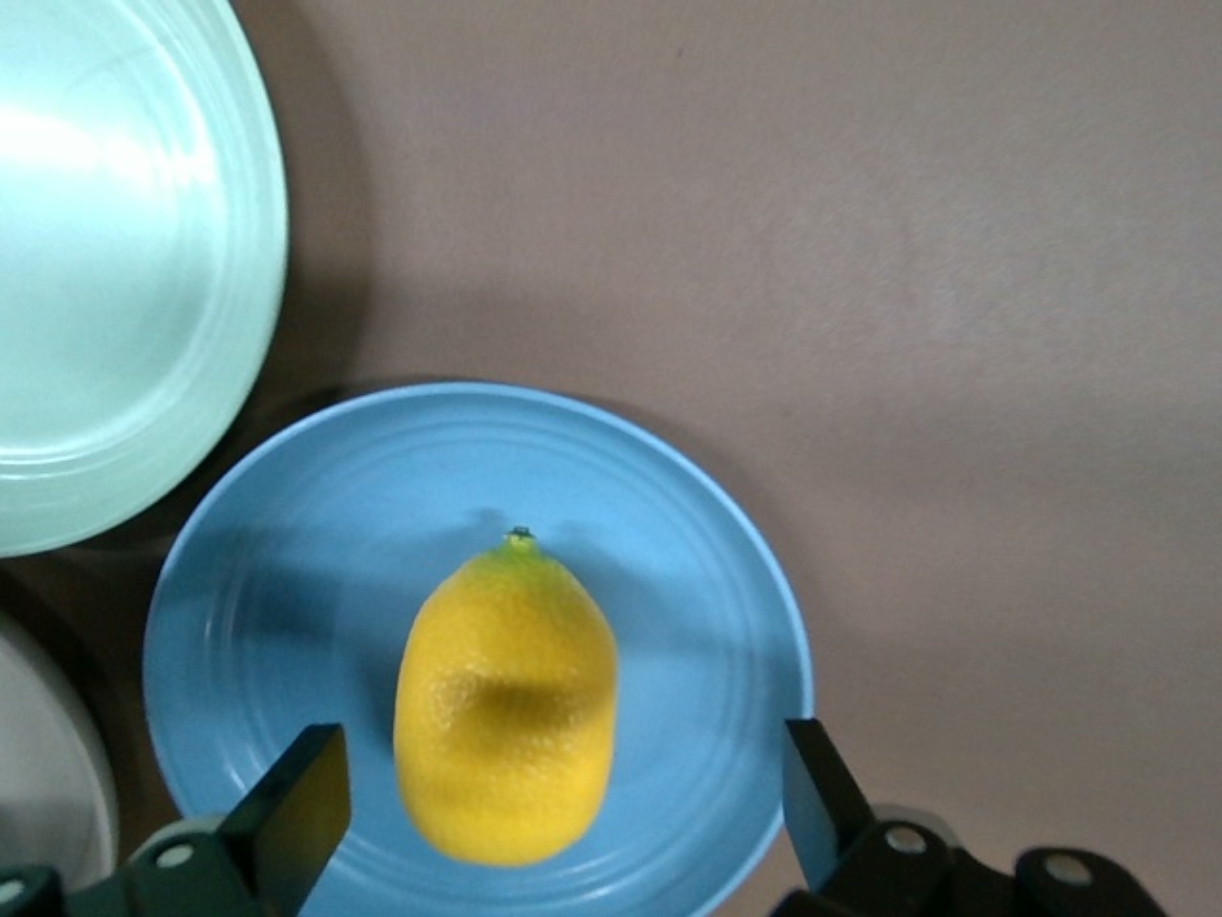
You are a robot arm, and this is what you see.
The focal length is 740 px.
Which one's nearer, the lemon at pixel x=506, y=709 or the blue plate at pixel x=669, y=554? Closer: the lemon
